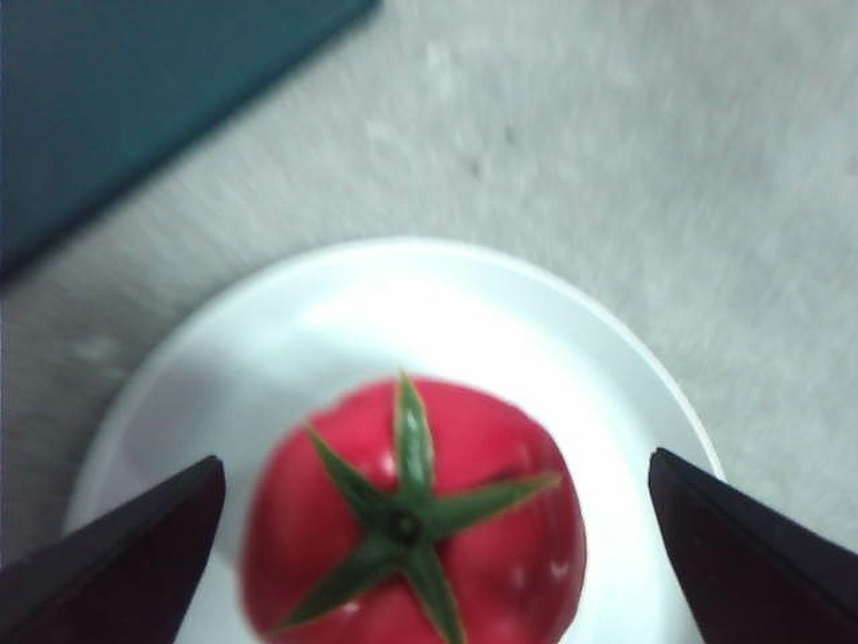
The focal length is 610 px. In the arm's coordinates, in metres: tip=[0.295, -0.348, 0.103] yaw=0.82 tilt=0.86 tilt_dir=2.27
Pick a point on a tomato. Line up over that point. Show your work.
Tomato: at (416, 519)
Going straight down, the gripper lands at: (441, 474)
Error right in the picture ≈ -0.005 m
Error up in the picture ≈ -0.009 m
Picture right, in the arm's axes = (cos(yaw), sin(yaw)) = (cos(0.82), sin(0.82)) = (0.682, 0.731)
Picture up, in the arm's axes = (-sin(yaw), cos(yaw)) = (-0.731, 0.682)
Move = error right × picture right + error up × picture up = -0.005 × (0.682, 0.731) + (-0.009) × (-0.731, 0.682) = (0.003, -0.010) m
Target = tip + move = (0.295, -0.348) + (0.003, -0.010) = (0.298, -0.358) m
Distance to move = √(0.003² + (-0.010)²) = 0.010 m
Already lined up (within 0.02 m)? 0.010 < 0.02, so yes
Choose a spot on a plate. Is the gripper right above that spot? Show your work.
Plate: at (329, 321)
Going straight down, the gripper lands at: (441, 474)
Error right in the picture ≈ -0.029 m
Error up in the picture ≈ 0.063 m
Picture right, in the arm's axes = (cos(yaw), sin(yaw)) = (cos(0.82), sin(0.82)) = (0.682, 0.731)
Picture up, in the arm's axes = (-sin(yaw), cos(yaw)) = (-0.731, 0.682)
Move = error right × picture right + error up × picture up = -0.029 × (0.682, 0.731) + 0.063 × (-0.731, 0.682) = (-0.066, 0.022) m
Target = tip + move = (0.295, -0.348) + (-0.066, 0.022) = (0.229, -0.326) m
Distance to move = √((-0.066)² + 0.022²) = 0.070 m
Lined up (within 0.02 m)? 0.070 ≥ 0.02, so no
